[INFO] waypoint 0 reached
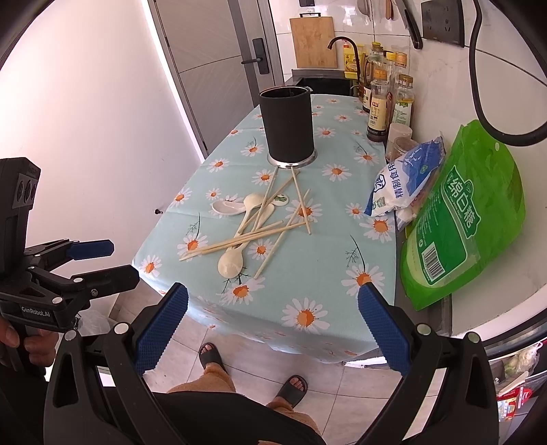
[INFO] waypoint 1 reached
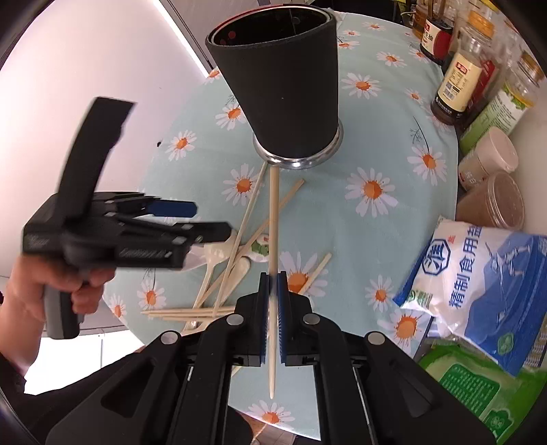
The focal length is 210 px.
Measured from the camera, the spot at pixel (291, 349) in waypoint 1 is 6.7 centimetres away.
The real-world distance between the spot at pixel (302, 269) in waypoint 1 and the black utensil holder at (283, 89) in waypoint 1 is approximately 17.3 centimetres.
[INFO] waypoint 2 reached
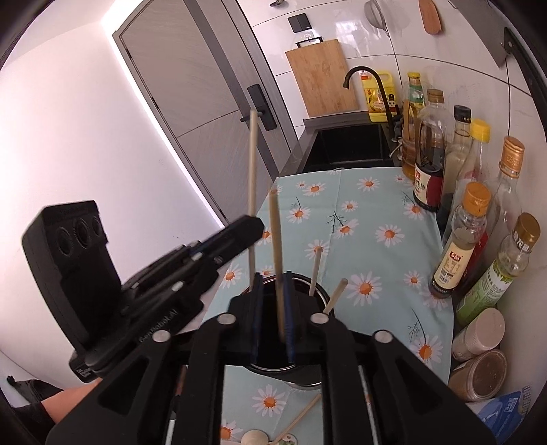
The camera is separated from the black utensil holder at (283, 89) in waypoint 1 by 13.6 centimetres.
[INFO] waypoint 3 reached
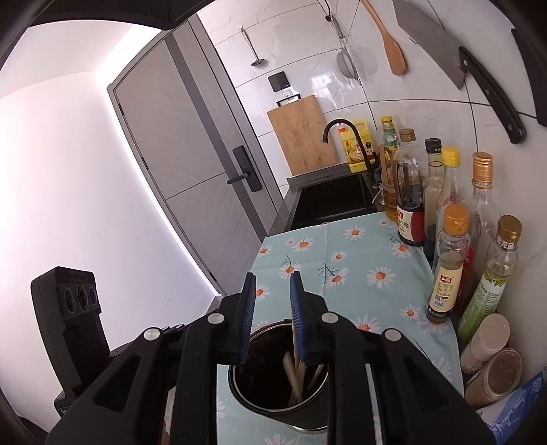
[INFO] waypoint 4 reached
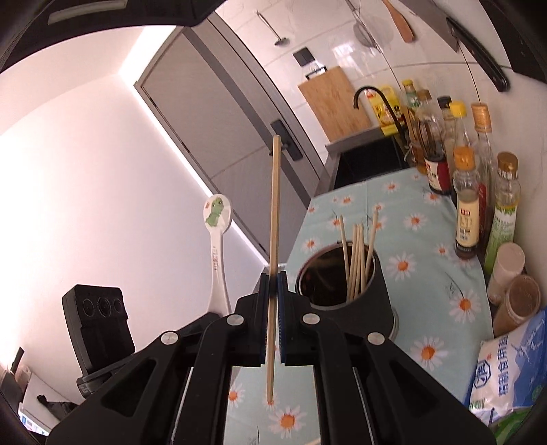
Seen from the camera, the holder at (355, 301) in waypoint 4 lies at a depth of 19.2 centimetres.
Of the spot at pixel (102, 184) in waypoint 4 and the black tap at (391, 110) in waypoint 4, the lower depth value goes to the black tap at (391, 110) in waypoint 4.
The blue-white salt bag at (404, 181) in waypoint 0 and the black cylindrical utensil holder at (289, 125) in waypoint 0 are 23.9 centimetres apart.
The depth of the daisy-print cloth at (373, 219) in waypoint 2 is 42.5 centimetres.
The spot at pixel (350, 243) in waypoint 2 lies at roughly 40.7 centimetres from the camera.
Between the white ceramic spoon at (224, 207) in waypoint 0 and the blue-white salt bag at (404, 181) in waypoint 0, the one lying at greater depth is the white ceramic spoon.
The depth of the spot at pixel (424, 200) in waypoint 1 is 19.8 centimetres.
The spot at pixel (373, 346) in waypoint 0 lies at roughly 23.3 centimetres from the camera.
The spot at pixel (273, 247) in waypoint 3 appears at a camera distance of 66.5 centimetres.
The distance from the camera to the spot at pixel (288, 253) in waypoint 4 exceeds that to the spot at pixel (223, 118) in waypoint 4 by 65.9 centimetres.
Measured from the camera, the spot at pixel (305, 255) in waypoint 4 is 55.8 centimetres away.
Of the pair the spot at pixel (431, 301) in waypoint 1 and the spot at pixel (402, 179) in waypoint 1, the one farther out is the spot at pixel (402, 179) in waypoint 1.
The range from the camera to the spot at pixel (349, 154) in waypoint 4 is 99.3 centimetres.
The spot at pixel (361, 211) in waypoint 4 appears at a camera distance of 55.8 centimetres.
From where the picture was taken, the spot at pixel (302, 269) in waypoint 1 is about 22.0 centimetres away.
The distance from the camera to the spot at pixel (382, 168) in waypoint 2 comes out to 53.8 centimetres.
